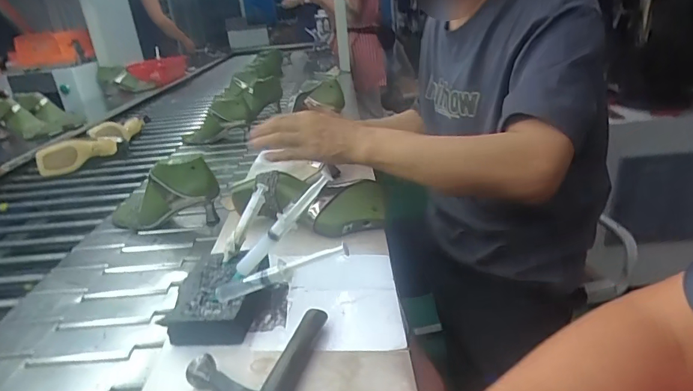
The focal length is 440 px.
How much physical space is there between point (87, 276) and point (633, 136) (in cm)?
142.2

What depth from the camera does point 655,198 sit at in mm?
1380

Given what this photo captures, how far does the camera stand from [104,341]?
1.789ft

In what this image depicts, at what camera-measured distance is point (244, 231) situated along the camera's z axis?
21.48 inches

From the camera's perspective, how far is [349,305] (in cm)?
49.0

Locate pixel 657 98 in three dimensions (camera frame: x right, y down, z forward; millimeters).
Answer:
(897, -278, 1261)

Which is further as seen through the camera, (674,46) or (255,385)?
(674,46)

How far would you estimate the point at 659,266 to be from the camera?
1398 millimetres

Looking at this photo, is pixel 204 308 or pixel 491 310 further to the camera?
pixel 491 310

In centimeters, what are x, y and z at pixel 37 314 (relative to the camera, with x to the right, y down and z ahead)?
(-43.8, 16.8, 62.0)

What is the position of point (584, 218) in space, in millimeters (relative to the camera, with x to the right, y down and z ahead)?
(390, 37, 717)

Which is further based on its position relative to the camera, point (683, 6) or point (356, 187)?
point (683, 6)

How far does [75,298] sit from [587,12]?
83.1 centimetres

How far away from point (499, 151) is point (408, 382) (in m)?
0.32

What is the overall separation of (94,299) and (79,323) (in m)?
0.06

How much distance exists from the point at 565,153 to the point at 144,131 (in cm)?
136.6

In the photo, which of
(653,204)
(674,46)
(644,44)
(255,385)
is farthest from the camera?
(653,204)

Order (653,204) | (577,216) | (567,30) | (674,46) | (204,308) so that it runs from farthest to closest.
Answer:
(653,204) > (674,46) > (577,216) > (567,30) > (204,308)

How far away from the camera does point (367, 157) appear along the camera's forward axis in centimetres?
61.7

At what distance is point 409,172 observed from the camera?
0.60m

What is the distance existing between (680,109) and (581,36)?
38.15 inches

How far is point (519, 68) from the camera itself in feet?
2.02

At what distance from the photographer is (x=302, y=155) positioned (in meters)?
0.62
